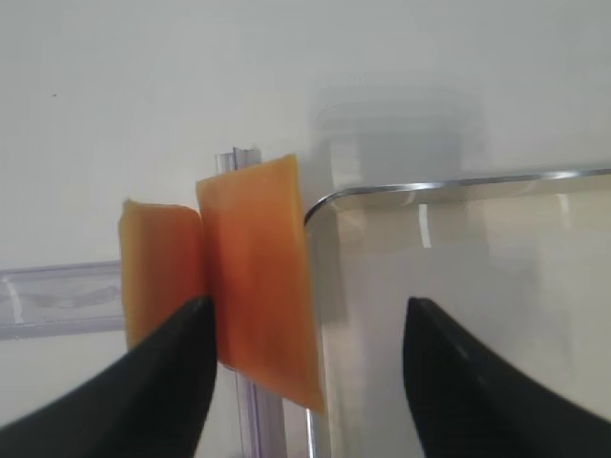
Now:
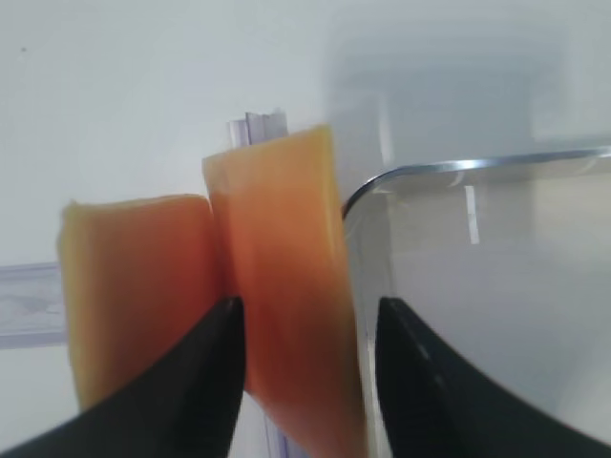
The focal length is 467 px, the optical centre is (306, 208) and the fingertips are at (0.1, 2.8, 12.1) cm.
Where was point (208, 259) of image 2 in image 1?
[198, 259]
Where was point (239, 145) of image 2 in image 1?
[224, 171]
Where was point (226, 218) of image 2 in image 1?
[214, 226]
